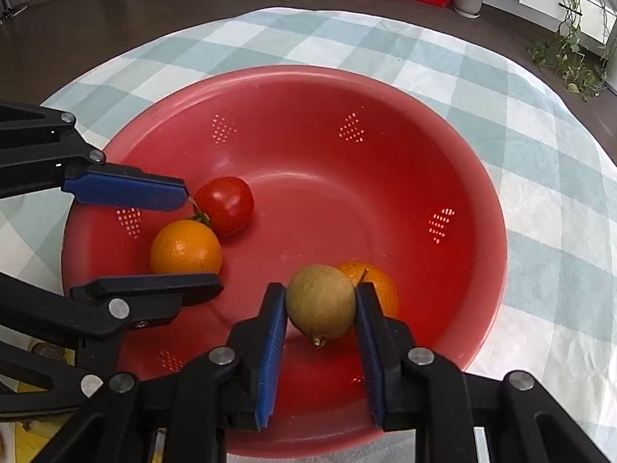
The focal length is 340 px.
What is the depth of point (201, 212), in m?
0.17
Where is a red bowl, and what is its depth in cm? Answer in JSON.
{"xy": [307, 73], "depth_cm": 19.0}
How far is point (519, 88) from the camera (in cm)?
28.9
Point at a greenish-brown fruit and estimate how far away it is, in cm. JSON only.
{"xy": [321, 310], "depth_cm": 10.6}
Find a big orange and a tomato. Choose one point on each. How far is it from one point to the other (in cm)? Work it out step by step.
Big orange: pixel (186, 250), depth ~ 14.4 cm
Tomato: pixel (225, 205), depth ~ 16.9 cm
Offset in the image plane ~ 2.4 cm
Depth offset = 16.9 - 14.4 = 2.5 cm
Distance = sqrt(offset in the image plane**2 + depth offset**2) = sqrt(2.4**2 + 2.5**2) = 3.5 cm
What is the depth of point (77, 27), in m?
1.67
